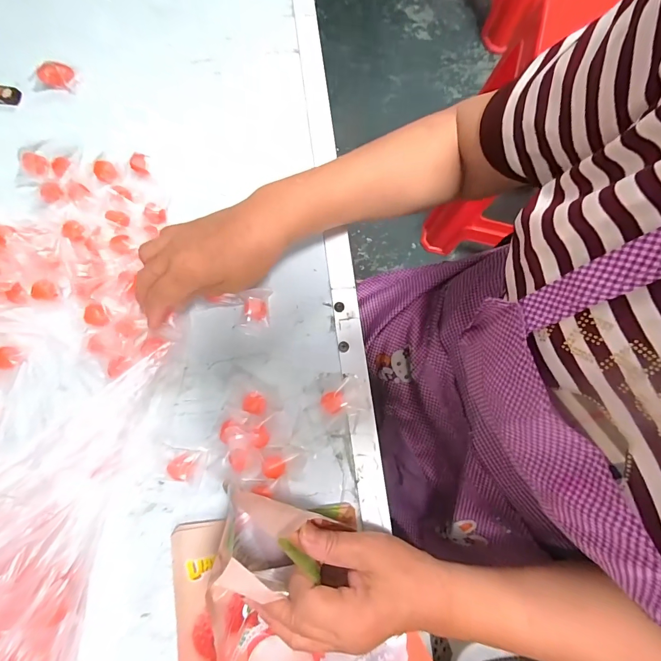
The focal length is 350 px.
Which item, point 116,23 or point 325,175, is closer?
point 325,175

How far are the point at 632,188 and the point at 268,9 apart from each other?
0.431 metres

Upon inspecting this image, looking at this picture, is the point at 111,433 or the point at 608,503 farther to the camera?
the point at 111,433

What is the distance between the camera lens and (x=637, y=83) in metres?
0.192

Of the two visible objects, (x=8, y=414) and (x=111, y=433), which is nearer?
(x=111, y=433)

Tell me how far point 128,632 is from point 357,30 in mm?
1612

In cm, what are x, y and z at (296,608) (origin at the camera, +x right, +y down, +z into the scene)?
(-2.3, 18.6, 23.8)

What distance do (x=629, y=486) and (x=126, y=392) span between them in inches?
13.86

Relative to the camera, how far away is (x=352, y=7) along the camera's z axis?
125.9 centimetres

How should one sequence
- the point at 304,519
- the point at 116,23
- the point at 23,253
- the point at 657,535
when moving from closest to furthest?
the point at 657,535, the point at 304,519, the point at 23,253, the point at 116,23

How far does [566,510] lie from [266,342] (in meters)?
0.258

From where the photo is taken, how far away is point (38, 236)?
0.333 metres

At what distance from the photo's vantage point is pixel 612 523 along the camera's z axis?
0.637 ft

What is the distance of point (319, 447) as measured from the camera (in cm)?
32.1

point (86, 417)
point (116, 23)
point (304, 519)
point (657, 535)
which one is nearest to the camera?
point (657, 535)

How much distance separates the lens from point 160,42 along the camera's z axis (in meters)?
0.397

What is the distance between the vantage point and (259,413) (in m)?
0.315

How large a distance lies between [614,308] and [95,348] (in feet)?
1.269

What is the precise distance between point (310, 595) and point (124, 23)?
1.941 feet

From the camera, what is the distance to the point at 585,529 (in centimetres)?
21.1

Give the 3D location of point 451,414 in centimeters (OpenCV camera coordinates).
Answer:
(12.4, 8.6, 36.3)

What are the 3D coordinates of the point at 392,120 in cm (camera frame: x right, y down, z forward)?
(20.8, -69.9, 118.2)

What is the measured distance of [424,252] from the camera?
3.342 ft
